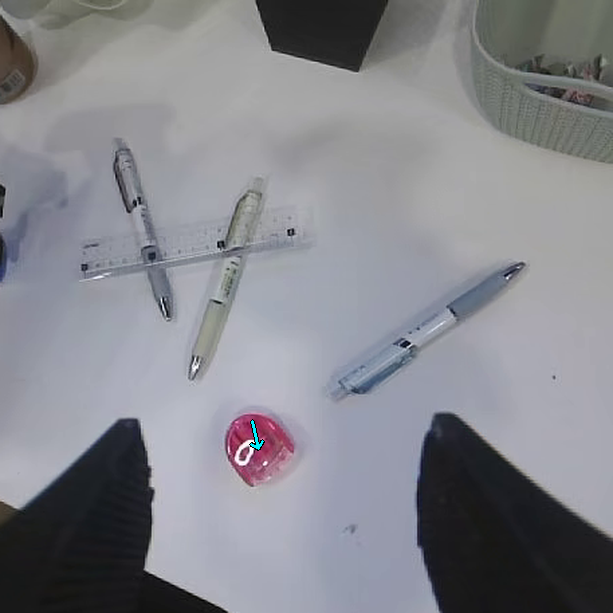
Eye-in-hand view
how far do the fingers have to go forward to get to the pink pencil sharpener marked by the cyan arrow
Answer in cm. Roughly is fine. 23 centimetres
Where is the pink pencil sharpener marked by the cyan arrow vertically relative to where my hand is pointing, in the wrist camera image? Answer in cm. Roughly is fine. 18 centimetres down
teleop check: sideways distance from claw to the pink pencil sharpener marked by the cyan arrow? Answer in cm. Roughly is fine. 1 centimetre to the left
